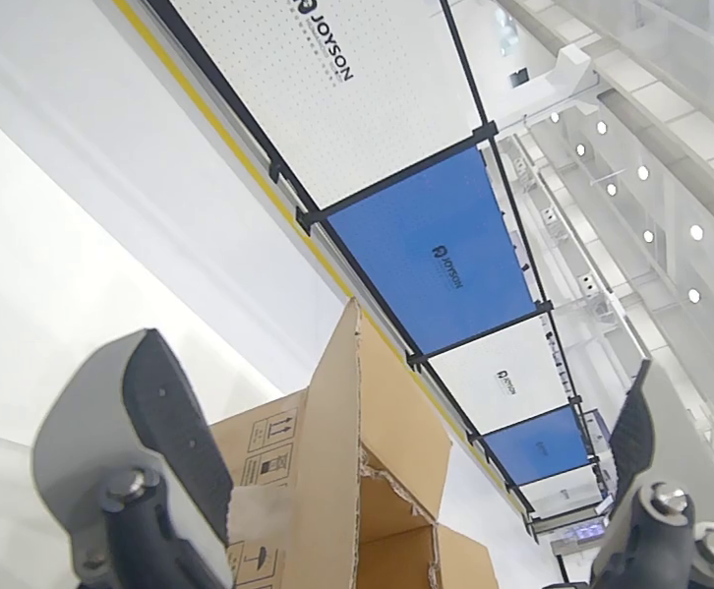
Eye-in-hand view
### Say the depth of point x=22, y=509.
33 cm

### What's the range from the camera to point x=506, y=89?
903 cm

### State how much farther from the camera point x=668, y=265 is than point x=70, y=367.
780 cm

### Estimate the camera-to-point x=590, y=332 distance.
750 cm

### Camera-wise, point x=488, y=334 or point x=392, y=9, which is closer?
point x=392, y=9

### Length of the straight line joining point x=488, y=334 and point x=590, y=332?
511 cm

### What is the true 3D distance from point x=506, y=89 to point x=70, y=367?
999 cm

